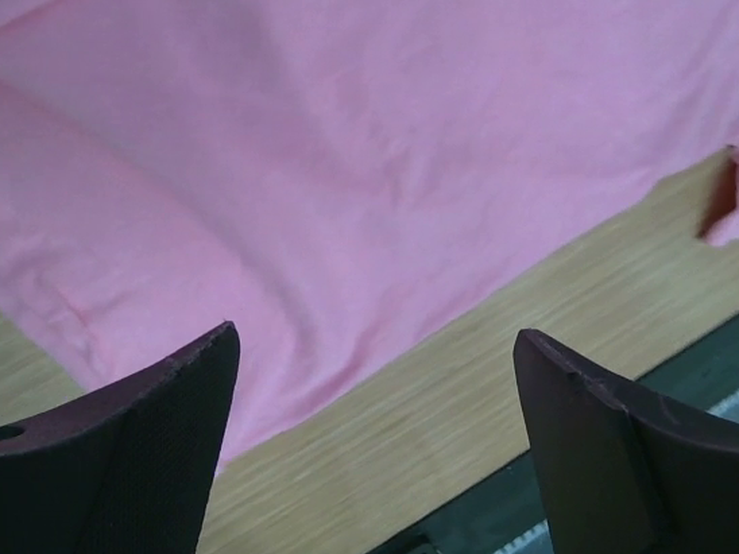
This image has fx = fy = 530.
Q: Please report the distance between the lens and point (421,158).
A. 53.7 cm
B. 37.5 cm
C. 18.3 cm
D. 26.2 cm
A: D. 26.2 cm
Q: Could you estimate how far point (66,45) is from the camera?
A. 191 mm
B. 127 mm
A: A. 191 mm
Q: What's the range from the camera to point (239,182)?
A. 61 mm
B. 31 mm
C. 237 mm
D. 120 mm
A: C. 237 mm
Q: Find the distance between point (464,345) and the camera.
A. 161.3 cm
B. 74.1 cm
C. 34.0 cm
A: C. 34.0 cm
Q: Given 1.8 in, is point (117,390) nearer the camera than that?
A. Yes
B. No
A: B. No
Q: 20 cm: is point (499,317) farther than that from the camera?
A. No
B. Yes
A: B. Yes
